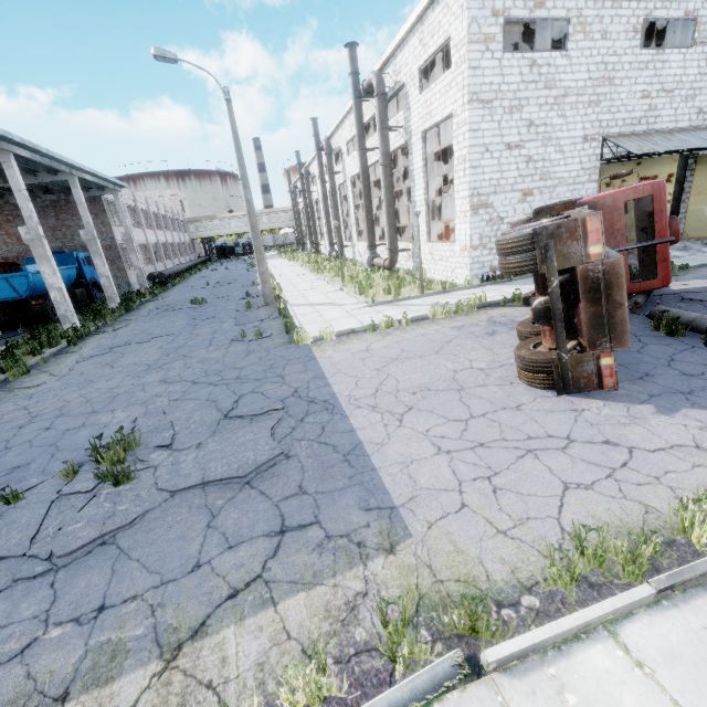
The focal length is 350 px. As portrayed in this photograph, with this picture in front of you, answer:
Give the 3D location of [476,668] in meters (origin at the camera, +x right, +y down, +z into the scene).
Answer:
(0.89, 2.28, 2.55)

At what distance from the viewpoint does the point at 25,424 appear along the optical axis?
7.52m

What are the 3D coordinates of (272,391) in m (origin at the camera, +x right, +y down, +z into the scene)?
(-1.74, 0.82, 7.57)

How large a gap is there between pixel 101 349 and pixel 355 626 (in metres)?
13.7

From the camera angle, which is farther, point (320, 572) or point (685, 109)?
point (685, 109)

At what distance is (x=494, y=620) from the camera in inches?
103

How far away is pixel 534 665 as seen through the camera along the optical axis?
2.53 meters

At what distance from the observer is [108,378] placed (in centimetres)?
974

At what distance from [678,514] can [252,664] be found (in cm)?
420

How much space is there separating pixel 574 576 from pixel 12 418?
1075 centimetres

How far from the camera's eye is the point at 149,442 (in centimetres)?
612

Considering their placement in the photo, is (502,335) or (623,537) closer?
(623,537)

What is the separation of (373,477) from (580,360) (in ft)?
12.7

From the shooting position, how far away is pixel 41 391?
30.8 feet

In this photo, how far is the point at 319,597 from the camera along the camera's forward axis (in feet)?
10.5

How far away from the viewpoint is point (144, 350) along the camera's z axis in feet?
39.5

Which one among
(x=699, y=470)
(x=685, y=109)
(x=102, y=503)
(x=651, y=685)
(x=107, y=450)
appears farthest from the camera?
(x=685, y=109)

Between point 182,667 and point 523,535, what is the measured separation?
320cm

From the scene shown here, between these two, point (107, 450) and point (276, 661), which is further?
point (107, 450)

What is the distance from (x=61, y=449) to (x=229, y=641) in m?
5.45

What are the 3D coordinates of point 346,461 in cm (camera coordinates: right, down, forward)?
(-10, 152, 500)

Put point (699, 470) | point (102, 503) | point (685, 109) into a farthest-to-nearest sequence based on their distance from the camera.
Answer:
point (685, 109)
point (102, 503)
point (699, 470)

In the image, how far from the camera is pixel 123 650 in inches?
117
